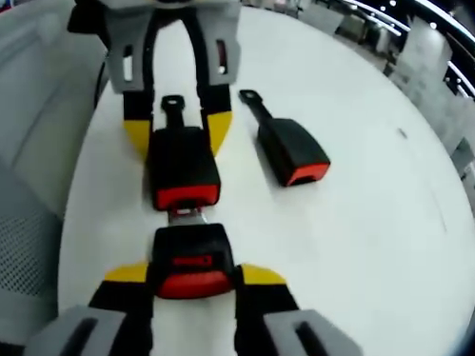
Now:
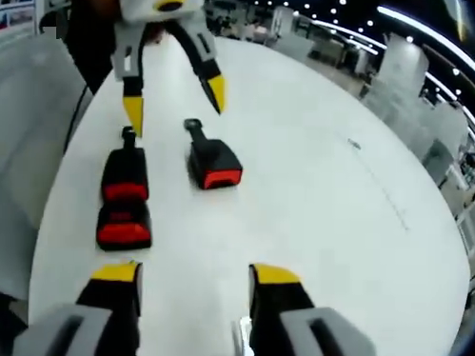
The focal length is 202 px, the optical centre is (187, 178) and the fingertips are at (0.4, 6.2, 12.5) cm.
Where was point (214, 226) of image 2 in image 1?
[302, 238]
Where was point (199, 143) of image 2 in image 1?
[273, 123]
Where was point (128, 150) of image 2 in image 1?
[176, 131]
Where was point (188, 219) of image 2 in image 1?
[275, 228]
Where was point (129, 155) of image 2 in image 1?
[180, 139]
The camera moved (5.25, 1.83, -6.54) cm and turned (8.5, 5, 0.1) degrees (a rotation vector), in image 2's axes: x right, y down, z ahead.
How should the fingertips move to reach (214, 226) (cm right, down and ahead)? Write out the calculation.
Match in image 1: (302, 238)
Lens distortion: too large to triangulate
Depth by eye ≈ 20.2 cm
Right of the camera ≈ 2.8 cm
Down from the camera ≈ 5.0 cm
From the fingertips = (right, down, depth) - fingertips = (2.8, 5.0, 20.2) - (0.4, 6.2, 12.5) = (2.4, -1.2, 7.7) cm
Between the fingers? no
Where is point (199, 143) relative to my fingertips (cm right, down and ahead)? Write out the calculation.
Match in image 1: (273, 123)
Lens distortion: too large to triangulate
Depth by eye ≈ 25.9 cm
Right of the camera = (x - centre x) * depth / focal length = (199 - 187) * 25.9 / 202 = 1.5 cm
Down from the camera = (y - centre y) * depth / focal length = (143 - 178) * 25.9 / 202 = -4.5 cm
From the fingertips = (right, down, depth) - fingertips = (1.5, -4.5, 25.9) - (0.4, 6.2, 12.5) = (1.1, -10.7, 13.4) cm
Between the fingers? no
